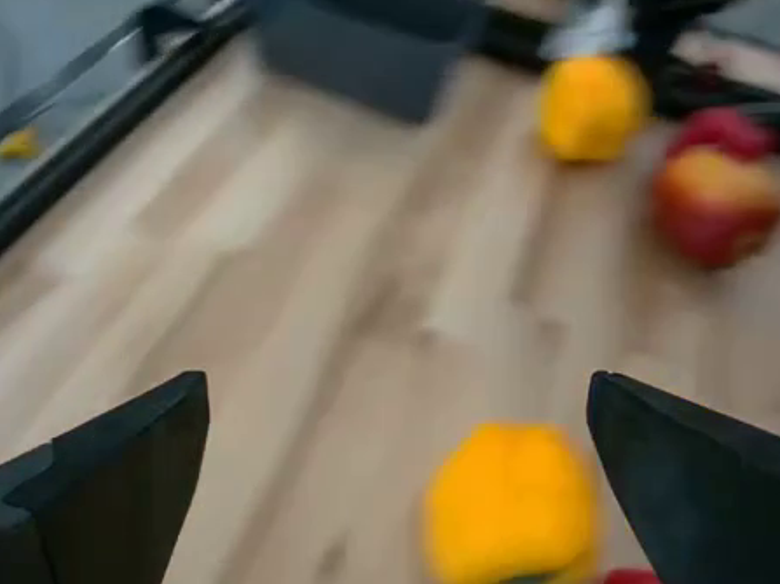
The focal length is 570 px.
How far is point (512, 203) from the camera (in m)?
0.445
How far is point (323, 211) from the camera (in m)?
0.421
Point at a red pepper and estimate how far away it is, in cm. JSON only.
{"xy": [719, 128], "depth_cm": 43.0}
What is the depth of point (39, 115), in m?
1.667
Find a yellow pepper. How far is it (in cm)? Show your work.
Position in the image: (510, 506)
Edges: (424, 514), (595, 514)
Size in the image = 595 - 424 = 171 px
Actual size ≈ 7.8 cm
Depth = focal length · actual size / size in the image = 570 · 7.8 / 171 = 26.0 cm
